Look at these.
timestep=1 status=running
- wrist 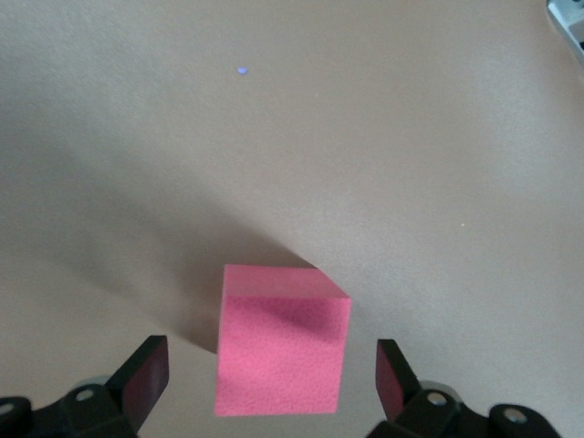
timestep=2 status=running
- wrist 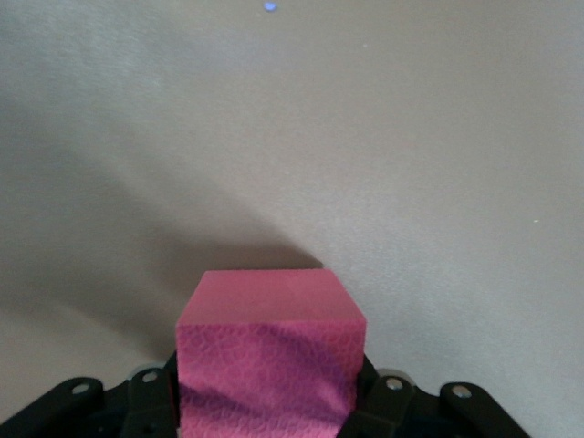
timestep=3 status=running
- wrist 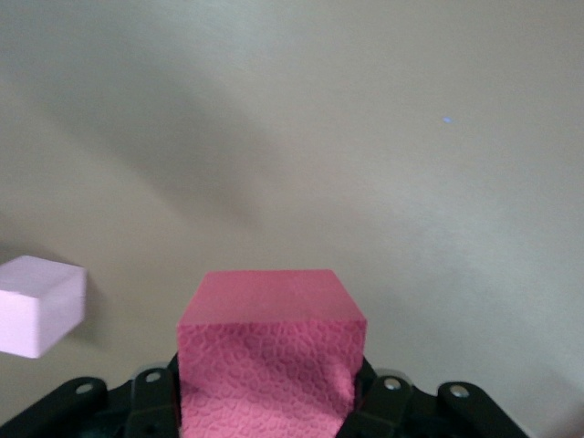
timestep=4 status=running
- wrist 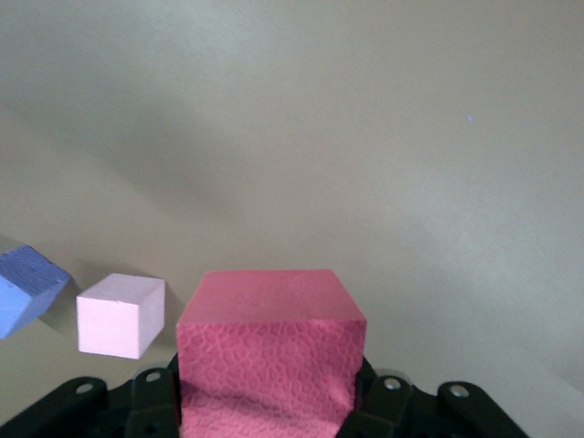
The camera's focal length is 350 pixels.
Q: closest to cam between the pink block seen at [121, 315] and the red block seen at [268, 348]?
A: the red block
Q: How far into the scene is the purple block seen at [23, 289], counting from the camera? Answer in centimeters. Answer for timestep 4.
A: around 34.0 cm
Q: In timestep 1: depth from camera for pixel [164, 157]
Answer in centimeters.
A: around 19.9 cm
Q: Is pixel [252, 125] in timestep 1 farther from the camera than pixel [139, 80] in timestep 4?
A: no
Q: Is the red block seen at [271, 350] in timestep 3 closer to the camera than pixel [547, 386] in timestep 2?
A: yes
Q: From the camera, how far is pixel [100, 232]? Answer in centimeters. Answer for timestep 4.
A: around 38.1 cm
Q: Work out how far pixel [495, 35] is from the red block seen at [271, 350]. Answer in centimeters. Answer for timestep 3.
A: around 29.6 cm
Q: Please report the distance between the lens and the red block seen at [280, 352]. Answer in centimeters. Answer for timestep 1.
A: around 15.9 cm
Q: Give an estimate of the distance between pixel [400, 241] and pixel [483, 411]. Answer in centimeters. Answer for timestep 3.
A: around 23.1 cm
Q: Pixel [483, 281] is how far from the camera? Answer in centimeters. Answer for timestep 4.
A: around 37.8 cm
